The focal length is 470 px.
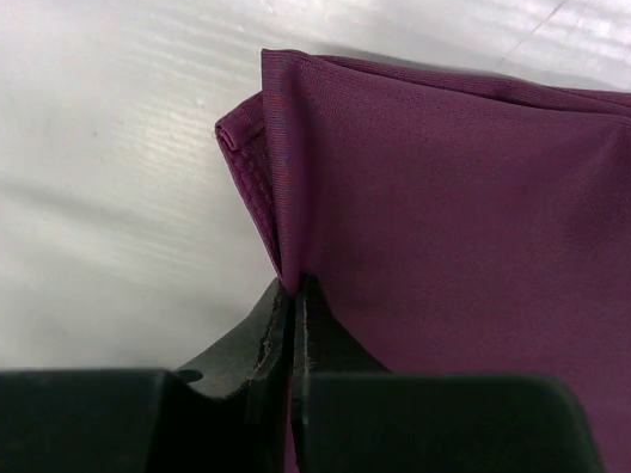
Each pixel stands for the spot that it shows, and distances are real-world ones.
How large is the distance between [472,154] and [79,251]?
0.15 meters

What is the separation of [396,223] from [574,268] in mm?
59

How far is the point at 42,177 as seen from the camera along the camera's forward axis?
177 mm

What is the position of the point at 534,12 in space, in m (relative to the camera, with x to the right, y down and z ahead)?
(0.058, -0.059, 0.123)

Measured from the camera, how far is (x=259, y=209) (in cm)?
15.0

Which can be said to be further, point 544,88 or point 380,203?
point 380,203

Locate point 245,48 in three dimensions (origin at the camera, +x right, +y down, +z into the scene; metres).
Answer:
(-0.021, -0.057, 0.141)

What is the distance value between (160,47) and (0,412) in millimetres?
137

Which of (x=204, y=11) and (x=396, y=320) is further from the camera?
(x=396, y=320)

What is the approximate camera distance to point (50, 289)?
7.96 inches

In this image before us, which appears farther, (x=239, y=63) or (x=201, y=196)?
(x=201, y=196)

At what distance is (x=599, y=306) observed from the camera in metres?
0.16

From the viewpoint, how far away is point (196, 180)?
6.49 inches

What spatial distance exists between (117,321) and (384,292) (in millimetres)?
116

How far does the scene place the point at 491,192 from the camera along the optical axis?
5.68 inches

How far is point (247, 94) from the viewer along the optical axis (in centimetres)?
14.8

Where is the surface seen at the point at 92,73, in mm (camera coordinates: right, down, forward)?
(-74, -54, 154)

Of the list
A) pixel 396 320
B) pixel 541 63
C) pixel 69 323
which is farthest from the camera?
pixel 69 323

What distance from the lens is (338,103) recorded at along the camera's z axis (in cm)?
14.0

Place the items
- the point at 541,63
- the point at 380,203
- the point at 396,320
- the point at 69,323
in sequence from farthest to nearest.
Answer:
the point at 69,323 > the point at 396,320 > the point at 380,203 > the point at 541,63

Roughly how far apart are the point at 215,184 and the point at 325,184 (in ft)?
0.13

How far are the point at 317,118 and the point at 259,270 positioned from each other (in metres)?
0.06

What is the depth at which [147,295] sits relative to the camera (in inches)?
7.60
